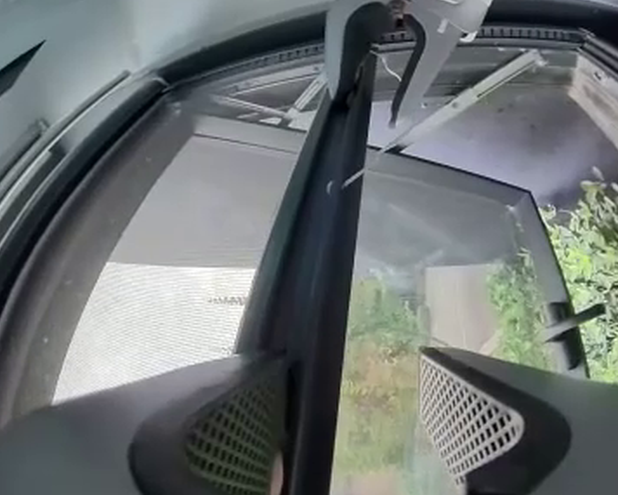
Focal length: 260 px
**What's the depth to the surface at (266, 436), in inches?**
3.1

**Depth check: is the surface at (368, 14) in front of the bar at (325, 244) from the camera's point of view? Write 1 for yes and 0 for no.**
0

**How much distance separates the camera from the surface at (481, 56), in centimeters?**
27.4

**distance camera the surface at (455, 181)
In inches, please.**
18.8

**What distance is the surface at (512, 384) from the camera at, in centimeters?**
5.5

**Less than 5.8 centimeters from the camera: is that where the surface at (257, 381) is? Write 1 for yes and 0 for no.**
0

